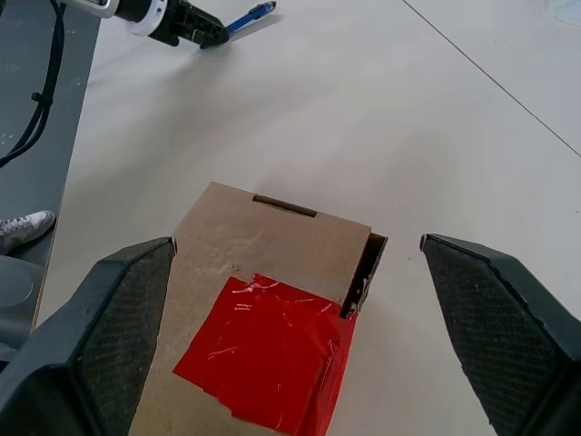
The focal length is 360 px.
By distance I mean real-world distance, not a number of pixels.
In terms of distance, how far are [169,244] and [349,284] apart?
3.06 inches

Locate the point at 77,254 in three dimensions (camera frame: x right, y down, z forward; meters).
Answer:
(-0.141, 0.025, 0.242)

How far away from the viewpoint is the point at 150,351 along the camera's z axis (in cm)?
8.4

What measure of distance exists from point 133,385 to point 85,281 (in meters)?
0.02

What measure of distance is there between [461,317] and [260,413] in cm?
7.2

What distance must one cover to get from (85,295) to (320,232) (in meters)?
0.11

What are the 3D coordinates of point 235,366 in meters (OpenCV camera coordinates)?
(-0.017, 0.053, 0.127)

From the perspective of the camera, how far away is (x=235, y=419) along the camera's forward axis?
0.379ft

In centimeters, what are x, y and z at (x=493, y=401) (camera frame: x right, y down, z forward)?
(4.2, 3.7, 7.1)

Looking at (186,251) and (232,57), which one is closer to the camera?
(186,251)

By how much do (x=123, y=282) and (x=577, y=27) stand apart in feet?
1.64

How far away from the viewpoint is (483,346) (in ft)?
0.24

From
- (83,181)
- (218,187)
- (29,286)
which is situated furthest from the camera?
(29,286)

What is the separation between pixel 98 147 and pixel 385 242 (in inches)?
10.57

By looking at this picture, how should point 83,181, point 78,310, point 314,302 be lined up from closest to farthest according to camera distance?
point 78,310
point 314,302
point 83,181

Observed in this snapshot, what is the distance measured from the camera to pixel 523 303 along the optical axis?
63 mm

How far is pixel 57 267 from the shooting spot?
0.777 feet

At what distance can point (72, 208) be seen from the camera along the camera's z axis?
26.9cm

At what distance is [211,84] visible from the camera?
0.36 metres

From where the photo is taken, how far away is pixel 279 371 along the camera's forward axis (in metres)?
0.12

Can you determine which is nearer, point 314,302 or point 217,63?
point 314,302

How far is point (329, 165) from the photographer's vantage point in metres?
0.27
